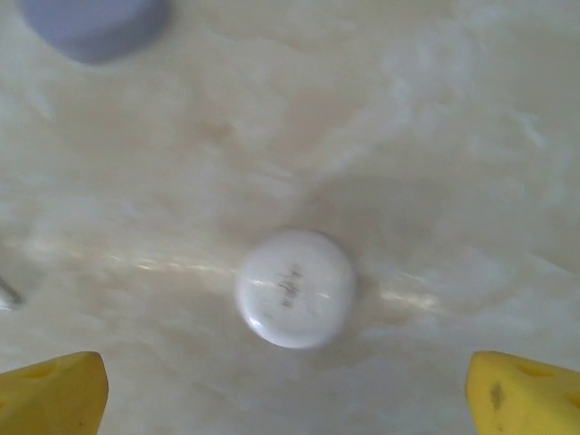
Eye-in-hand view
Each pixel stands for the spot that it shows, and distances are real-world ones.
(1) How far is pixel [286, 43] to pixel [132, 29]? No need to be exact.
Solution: 7 centimetres
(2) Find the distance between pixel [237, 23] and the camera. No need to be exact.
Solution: 19 centimetres
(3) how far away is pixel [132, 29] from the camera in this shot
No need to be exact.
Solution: 17 centimetres
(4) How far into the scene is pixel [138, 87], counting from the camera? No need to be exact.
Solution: 19 centimetres
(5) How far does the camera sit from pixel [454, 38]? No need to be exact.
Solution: 19 centimetres
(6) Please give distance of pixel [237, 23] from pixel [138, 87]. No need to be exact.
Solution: 6 centimetres
